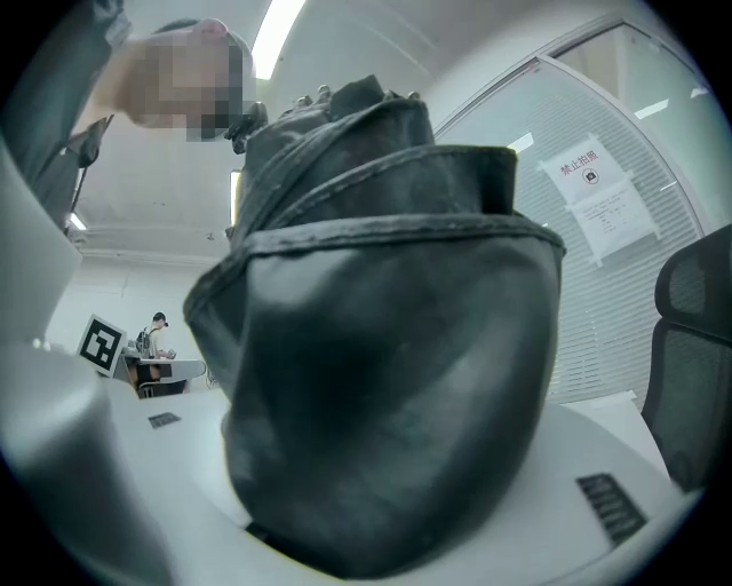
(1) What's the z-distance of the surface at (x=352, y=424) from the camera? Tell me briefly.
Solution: The z-distance from the camera to the surface at (x=352, y=424) is 2.9 in.
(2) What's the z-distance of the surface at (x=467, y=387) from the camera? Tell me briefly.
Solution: The z-distance from the camera to the surface at (x=467, y=387) is 3.0 in.
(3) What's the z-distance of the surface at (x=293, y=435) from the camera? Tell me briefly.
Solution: The z-distance from the camera to the surface at (x=293, y=435) is 2.8 in.
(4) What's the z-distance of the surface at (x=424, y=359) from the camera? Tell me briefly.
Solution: The z-distance from the camera to the surface at (x=424, y=359) is 3.1 in.
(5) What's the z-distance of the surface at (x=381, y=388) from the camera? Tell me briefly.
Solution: The z-distance from the camera to the surface at (x=381, y=388) is 3.1 in.
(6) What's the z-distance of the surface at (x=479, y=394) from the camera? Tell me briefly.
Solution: The z-distance from the camera to the surface at (x=479, y=394) is 2.9 in.
